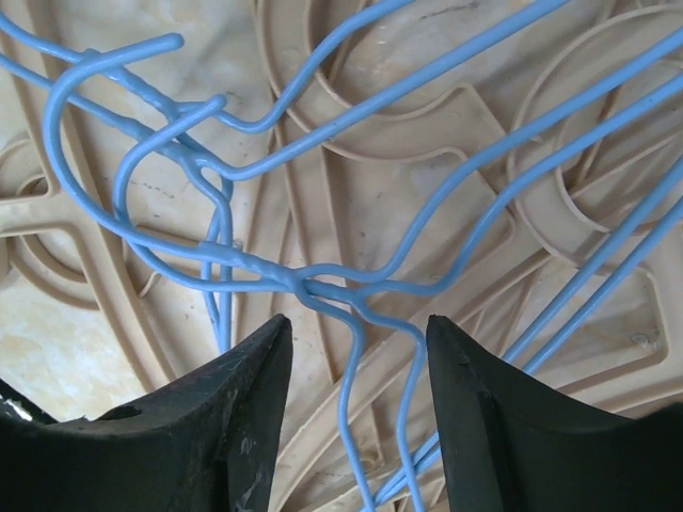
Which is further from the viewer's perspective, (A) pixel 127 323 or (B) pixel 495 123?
(A) pixel 127 323

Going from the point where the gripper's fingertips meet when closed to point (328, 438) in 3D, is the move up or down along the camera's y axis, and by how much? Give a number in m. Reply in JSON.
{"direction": "down", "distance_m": 0.063}

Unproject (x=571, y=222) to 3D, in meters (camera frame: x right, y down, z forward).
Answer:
(0.078, -0.012, 0.152)

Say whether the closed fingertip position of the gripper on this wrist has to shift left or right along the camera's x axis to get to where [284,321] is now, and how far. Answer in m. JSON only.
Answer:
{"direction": "left", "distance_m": 0.023}

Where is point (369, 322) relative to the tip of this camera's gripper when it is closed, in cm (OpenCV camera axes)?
(0.4, 0.4, 2.5)

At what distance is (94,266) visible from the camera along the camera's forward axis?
8.23 inches

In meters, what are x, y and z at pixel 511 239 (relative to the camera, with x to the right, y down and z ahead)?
(0.063, -0.006, 0.165)

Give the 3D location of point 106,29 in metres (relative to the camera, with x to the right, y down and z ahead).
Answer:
(-0.084, -0.082, 0.171)

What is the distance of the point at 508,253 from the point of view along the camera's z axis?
0.168m

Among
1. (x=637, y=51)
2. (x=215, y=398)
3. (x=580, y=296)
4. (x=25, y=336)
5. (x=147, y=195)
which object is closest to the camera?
(x=215, y=398)

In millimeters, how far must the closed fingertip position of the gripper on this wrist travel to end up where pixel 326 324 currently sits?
57

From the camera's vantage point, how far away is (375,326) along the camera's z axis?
19.0cm

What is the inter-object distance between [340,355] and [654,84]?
6.20 inches

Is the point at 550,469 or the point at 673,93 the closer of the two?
the point at 550,469

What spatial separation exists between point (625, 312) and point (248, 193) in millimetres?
156

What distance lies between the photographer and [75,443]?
0.143 ft

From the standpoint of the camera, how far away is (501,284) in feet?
0.557

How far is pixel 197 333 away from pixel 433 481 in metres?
0.135

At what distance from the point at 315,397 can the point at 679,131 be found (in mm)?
183

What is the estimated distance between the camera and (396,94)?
0.147 meters

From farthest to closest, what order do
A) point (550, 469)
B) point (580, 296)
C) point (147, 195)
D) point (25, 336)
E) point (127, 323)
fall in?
point (25, 336) > point (127, 323) > point (147, 195) > point (580, 296) > point (550, 469)

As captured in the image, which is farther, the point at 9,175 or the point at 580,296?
the point at 9,175

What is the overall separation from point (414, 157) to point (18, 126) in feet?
0.528

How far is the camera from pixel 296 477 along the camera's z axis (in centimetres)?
22.4

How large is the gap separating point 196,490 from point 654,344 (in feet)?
0.602

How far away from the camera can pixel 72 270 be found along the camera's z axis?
21.9 cm

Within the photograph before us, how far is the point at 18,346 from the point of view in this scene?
247 millimetres
